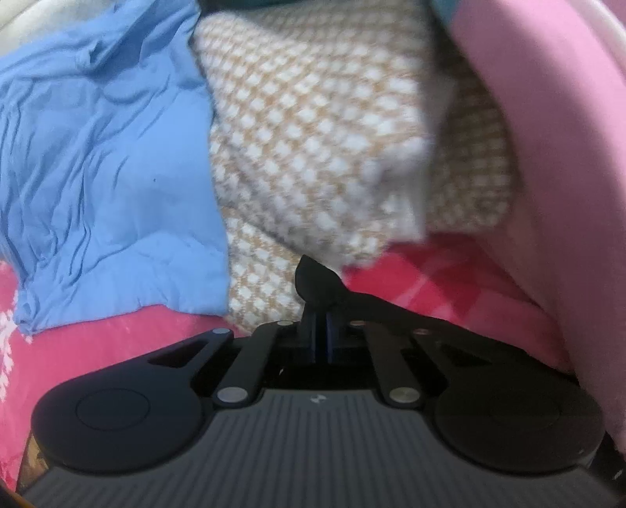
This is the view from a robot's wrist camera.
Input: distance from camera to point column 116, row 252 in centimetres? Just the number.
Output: 18.5
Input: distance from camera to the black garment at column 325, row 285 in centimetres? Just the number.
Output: 13.1
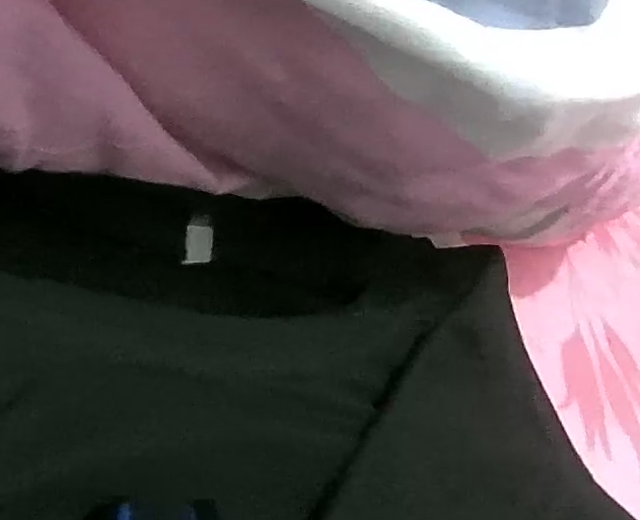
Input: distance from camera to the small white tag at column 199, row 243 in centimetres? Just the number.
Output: 23.6
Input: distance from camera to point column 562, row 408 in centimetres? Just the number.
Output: 34.0
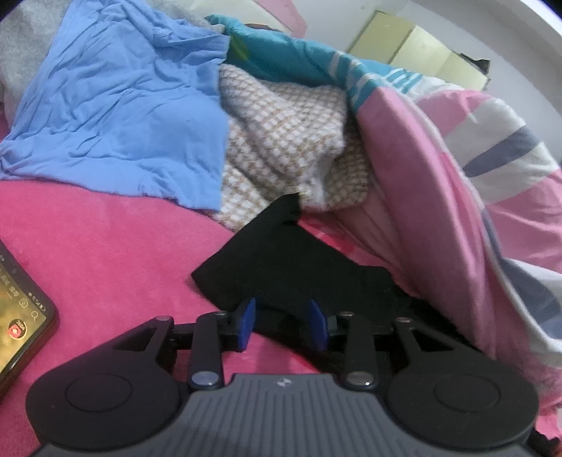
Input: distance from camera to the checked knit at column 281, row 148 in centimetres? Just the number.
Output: 25.5
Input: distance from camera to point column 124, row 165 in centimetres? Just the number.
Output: 20.6
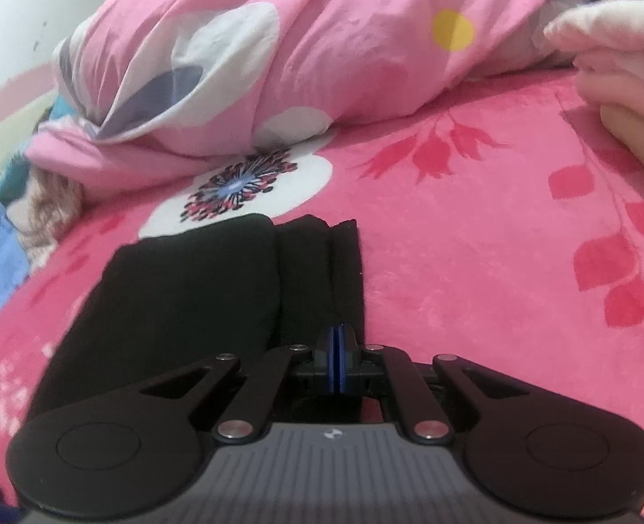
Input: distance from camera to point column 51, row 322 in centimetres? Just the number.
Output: 28.4
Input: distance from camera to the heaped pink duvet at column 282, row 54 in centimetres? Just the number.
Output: 27.8
